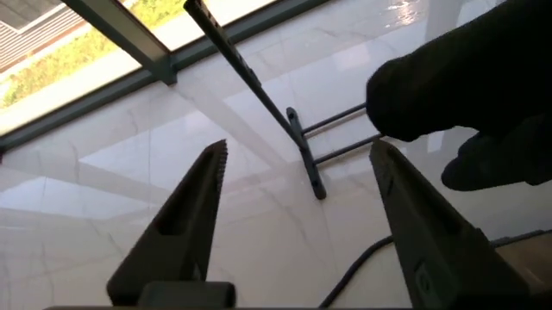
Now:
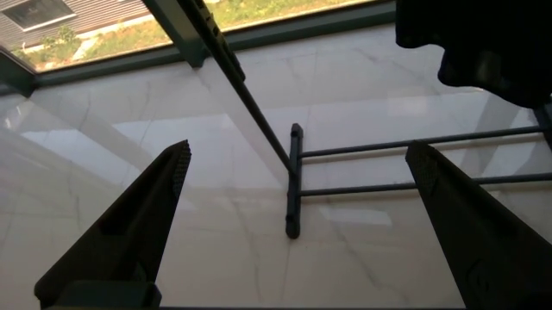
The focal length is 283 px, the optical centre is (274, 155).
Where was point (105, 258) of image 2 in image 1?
on the gripper
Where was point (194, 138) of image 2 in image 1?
hidden
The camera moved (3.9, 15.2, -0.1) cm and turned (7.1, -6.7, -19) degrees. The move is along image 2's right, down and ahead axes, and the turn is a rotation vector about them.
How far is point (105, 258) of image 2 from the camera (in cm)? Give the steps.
In image 1: it moves with the camera, so can't triangulate
Depth by eye ~ 12.4 cm
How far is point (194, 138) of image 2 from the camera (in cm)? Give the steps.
In image 1: hidden, so can't triangulate
Depth by eye ~ 88.8 cm
